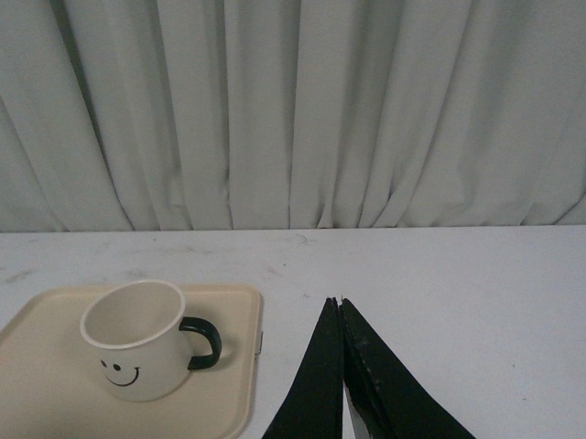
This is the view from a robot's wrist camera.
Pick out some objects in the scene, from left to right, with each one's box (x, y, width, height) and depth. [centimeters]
white curtain: [0, 0, 586, 231]; 52.2 cm
beige plastic tray: [0, 284, 261, 155]; 37.6 cm
white smiley face mug: [81, 281, 141, 121]; 40.8 cm

